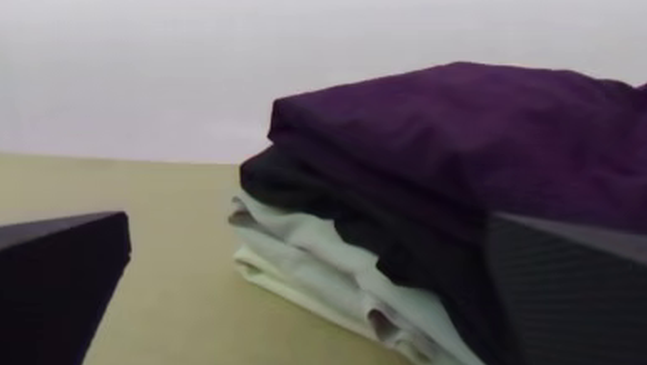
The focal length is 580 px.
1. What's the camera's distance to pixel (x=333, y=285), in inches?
12.6 in
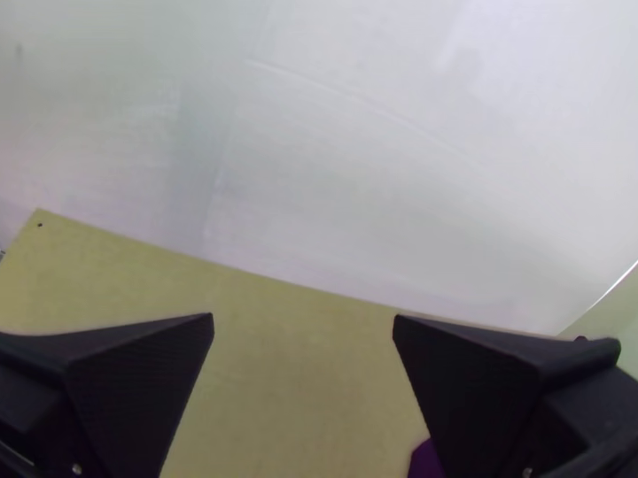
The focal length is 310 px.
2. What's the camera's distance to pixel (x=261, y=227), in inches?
19.2 in
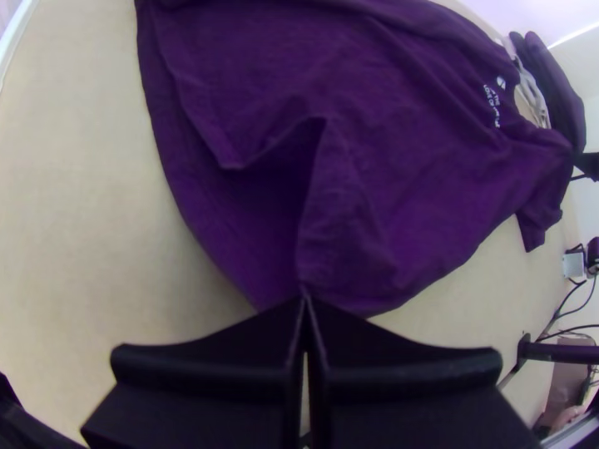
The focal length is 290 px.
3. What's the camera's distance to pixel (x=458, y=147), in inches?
11.3 in
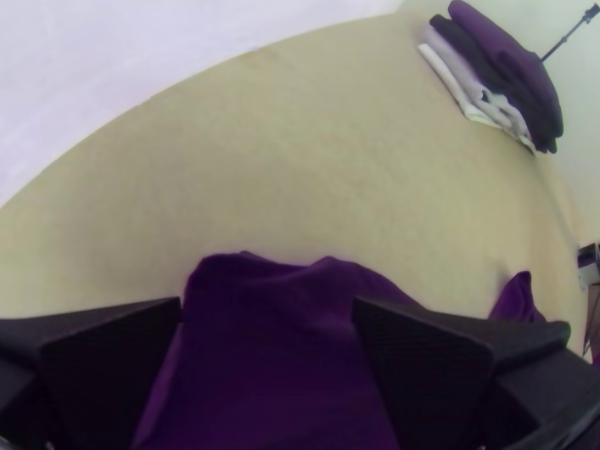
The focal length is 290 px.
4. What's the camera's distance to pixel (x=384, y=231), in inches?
8.4 in
